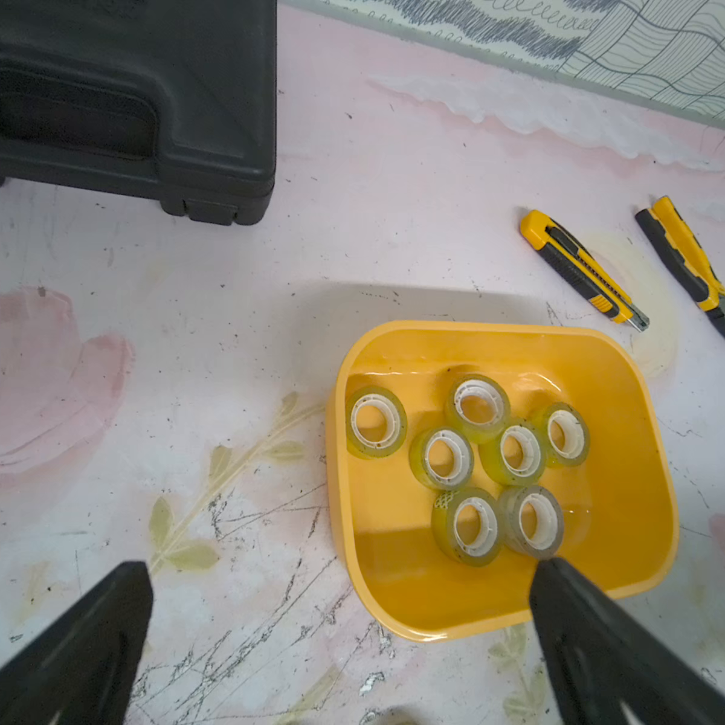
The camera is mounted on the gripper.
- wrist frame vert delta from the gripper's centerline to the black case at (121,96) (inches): 4.2 up
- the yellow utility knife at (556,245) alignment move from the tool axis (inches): 7.8 right, then 0.0 up
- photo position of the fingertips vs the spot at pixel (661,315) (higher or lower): lower
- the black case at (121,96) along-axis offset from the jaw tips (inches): 8.5
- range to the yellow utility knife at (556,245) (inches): 14.9
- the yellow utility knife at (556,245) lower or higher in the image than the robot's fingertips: higher
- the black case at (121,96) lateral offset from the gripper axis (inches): 5.1 left
